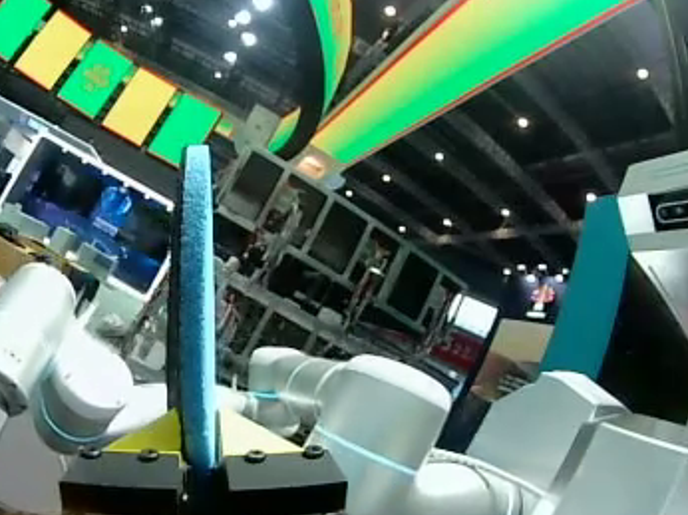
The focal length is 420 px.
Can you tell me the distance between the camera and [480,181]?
7.177 meters

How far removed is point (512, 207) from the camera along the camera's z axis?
24.224 ft

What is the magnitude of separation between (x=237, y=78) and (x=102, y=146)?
2752 millimetres

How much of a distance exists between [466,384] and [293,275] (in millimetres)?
5326

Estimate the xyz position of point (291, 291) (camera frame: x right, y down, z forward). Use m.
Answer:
(-0.326, 0.209, 2.604)

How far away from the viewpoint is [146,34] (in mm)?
6430

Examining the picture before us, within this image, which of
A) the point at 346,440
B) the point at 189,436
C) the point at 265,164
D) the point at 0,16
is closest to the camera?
the point at 189,436

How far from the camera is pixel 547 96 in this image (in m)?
4.931

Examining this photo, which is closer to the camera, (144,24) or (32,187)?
(32,187)

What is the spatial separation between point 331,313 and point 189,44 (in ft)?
20.573

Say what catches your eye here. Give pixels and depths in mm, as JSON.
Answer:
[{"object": "insole", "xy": [193, 358], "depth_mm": 91}]

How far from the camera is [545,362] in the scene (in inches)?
86.23

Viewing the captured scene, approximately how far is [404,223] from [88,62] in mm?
6533

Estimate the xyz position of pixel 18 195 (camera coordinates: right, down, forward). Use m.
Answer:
(-5.190, -1.050, 5.301)

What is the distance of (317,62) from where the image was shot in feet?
17.425

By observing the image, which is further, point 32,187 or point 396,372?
point 32,187

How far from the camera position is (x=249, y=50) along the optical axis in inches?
246.63

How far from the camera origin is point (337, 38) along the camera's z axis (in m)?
5.035
